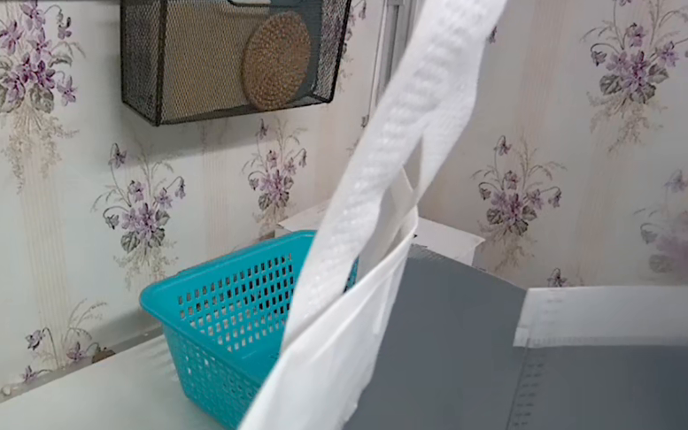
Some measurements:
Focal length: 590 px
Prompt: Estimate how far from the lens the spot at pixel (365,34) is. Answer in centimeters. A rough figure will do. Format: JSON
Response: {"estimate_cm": 90}

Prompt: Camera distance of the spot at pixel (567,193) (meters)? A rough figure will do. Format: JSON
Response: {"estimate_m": 0.85}

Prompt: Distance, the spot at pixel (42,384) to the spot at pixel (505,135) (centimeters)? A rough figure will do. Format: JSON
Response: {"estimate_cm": 67}

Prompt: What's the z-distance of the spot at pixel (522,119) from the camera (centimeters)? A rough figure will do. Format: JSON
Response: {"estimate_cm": 87}

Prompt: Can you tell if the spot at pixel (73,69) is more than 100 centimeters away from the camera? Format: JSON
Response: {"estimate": false}

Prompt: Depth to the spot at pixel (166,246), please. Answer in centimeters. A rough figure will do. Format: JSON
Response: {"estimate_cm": 70}

